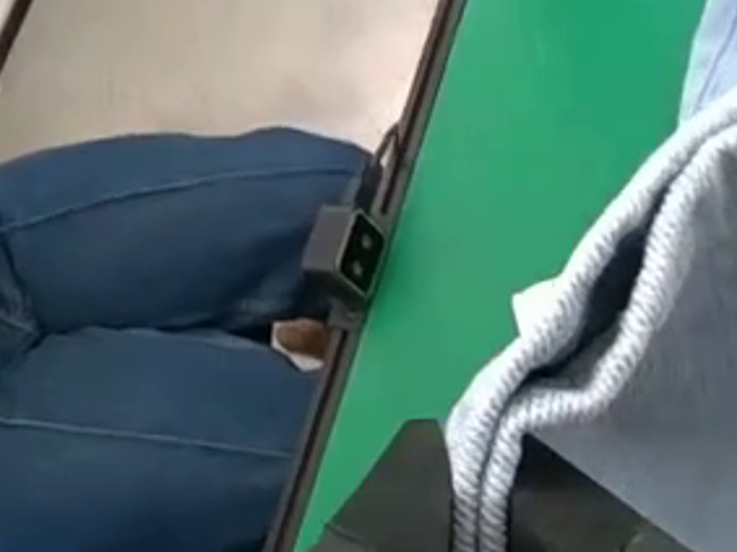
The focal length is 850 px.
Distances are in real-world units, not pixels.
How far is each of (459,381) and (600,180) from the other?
0.147m

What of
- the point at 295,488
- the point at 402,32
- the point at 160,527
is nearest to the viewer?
the point at 295,488

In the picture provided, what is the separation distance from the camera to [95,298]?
2.439ft

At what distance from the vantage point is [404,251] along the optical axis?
0.538 m

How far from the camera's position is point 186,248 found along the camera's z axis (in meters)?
0.743

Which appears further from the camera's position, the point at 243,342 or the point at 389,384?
the point at 243,342

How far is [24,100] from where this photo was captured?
2.155 metres

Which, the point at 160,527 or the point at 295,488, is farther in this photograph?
the point at 160,527

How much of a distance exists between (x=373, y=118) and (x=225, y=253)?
0.995 meters

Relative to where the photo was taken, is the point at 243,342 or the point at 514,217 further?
the point at 243,342

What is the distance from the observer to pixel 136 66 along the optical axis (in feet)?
6.678

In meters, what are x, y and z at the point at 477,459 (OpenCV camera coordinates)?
(0.012, 0.019, 0.088)

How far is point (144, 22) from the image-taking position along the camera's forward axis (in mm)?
2093

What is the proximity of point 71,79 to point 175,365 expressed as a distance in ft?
5.317

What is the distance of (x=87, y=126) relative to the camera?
2019 mm

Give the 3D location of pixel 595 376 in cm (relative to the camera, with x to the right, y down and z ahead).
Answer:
(2.6, 1.1, 9.5)

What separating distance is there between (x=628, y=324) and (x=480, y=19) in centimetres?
52.8

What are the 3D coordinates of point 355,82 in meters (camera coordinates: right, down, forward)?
(-0.027, -0.393, 1.744)

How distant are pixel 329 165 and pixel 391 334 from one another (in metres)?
0.285

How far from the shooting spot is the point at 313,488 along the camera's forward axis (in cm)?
49.5

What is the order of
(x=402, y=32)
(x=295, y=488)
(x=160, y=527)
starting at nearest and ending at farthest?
1. (x=295, y=488)
2. (x=160, y=527)
3. (x=402, y=32)

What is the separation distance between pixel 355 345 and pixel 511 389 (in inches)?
17.00

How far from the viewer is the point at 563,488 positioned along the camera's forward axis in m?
0.080
